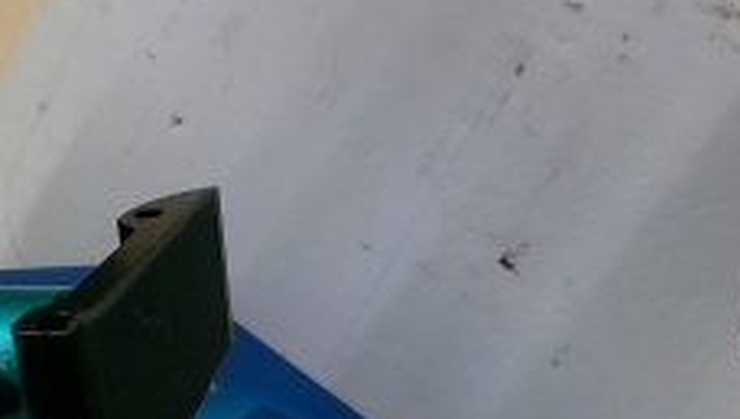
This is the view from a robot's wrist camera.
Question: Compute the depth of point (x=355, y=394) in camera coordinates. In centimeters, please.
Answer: 28.8 centimeters

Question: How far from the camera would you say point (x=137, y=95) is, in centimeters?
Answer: 32.1 centimeters

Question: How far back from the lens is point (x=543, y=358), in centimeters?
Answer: 26.8 centimeters

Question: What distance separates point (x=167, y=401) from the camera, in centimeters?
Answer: 8.9 centimeters

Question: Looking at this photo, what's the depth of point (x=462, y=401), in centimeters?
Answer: 27.6 centimeters

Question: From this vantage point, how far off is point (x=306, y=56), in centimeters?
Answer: 29.9 centimeters

